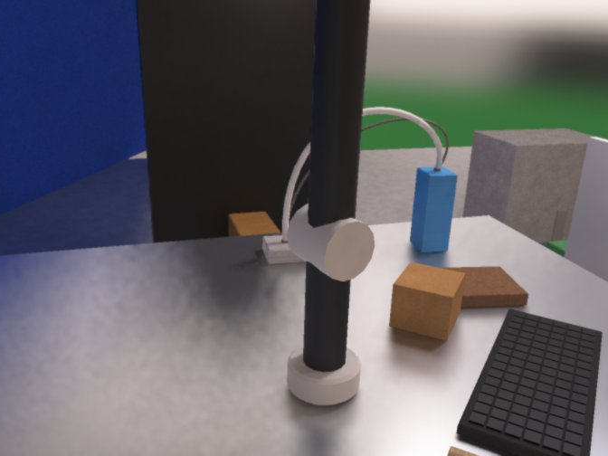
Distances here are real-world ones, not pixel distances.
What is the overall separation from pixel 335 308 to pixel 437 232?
0.502 metres

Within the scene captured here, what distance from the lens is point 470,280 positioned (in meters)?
0.913

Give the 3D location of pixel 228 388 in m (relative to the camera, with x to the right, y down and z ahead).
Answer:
(-0.089, 0.190, 0.668)

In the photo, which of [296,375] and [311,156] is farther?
[296,375]

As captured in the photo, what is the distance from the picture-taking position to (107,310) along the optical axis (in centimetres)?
83.5

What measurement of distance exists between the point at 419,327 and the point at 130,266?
0.505 metres

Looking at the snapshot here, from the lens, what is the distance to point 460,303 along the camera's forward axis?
2.761ft

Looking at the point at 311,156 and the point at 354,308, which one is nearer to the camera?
the point at 311,156

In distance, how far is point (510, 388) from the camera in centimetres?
65.0

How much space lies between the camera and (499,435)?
1.902 feet

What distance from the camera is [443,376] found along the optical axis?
69.8 cm

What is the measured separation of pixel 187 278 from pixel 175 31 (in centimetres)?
99.5

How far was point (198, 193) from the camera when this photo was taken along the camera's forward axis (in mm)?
1853

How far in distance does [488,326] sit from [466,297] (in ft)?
0.204

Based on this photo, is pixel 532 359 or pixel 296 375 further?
pixel 532 359

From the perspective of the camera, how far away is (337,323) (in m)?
0.624

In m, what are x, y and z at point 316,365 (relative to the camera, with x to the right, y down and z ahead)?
(0.014, 0.158, 0.643)
